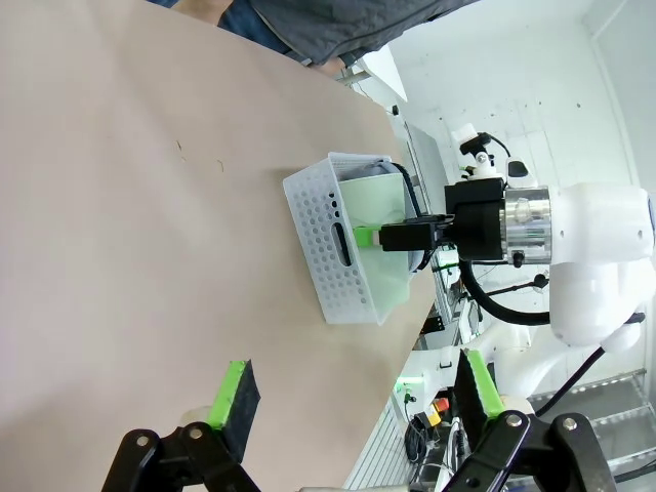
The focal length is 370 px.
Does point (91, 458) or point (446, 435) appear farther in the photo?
point (446, 435)

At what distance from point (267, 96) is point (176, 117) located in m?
0.181

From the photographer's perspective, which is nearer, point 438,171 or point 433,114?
point 438,171

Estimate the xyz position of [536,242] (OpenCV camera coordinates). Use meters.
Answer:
(0.209, -0.009, 0.333)

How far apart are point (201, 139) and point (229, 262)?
123 mm

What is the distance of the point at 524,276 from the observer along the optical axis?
8.728ft

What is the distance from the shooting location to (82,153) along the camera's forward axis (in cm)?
21.6

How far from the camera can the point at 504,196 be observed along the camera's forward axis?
0.353 m

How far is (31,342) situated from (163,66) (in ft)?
0.885

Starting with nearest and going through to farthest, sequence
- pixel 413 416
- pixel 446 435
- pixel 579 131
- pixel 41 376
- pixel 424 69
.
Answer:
pixel 41 376 → pixel 413 416 → pixel 446 435 → pixel 579 131 → pixel 424 69

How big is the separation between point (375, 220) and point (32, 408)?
14.88 inches

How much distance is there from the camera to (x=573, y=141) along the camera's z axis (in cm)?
251.3

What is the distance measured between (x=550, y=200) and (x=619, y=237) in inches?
3.26

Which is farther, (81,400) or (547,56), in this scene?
(547,56)

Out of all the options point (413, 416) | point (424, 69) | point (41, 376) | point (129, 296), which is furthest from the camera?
point (424, 69)

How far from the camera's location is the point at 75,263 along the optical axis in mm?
201

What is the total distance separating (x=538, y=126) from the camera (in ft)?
8.628

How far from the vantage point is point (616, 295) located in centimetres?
32.0

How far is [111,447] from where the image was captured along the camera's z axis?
0.187 m

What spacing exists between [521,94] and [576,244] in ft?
9.796

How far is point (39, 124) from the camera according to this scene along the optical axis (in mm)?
185

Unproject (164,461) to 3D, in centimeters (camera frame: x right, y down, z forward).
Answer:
(-4.7, 6.1, 8.8)

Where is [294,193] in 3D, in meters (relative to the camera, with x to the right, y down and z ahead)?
(-0.040, -0.071, 0.449)
